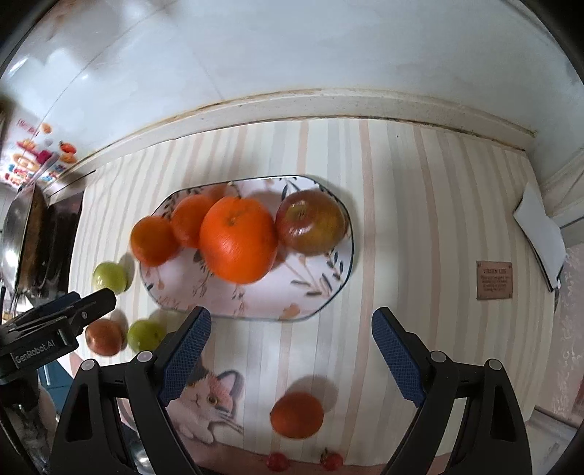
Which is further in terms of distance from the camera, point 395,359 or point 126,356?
point 126,356

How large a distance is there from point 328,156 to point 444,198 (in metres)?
0.163

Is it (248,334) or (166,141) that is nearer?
(248,334)

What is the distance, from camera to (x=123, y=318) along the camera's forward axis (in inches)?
11.36

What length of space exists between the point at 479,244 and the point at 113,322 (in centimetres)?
55.0

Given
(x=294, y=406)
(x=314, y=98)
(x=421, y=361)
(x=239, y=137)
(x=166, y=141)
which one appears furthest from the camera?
(x=166, y=141)

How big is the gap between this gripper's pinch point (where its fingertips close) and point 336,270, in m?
0.107

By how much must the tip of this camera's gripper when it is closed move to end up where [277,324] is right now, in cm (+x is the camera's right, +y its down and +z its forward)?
(-1.6, 4.9, 11.5)

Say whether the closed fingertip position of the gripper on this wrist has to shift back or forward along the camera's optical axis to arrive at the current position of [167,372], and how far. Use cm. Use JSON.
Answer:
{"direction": "back", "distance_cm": 6.6}

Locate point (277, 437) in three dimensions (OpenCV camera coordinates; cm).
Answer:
(-1.6, 23.7, 21.1)

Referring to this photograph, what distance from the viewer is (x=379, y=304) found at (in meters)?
0.229

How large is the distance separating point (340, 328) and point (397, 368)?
159mm

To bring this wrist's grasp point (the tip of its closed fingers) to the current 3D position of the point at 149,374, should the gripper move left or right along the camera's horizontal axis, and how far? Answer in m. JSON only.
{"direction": "left", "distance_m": 0.051}

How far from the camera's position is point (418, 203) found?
243 millimetres

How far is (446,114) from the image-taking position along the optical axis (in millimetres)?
233

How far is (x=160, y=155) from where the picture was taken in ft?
1.128

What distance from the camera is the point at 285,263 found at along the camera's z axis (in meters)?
0.250

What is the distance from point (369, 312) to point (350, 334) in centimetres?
3.2

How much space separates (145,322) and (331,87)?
401 millimetres

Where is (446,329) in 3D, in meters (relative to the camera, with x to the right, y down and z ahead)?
(0.181, 0.094, 0.205)

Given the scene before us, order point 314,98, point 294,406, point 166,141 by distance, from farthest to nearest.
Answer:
point 166,141 → point 314,98 → point 294,406

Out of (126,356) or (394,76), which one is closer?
(394,76)

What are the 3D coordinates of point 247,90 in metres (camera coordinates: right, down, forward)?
(-0.062, -0.226, 0.263)

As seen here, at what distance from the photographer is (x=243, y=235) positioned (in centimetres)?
19.0

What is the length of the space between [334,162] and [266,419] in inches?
13.27

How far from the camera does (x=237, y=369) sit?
0.240 m

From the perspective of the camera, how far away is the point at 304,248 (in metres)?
0.204
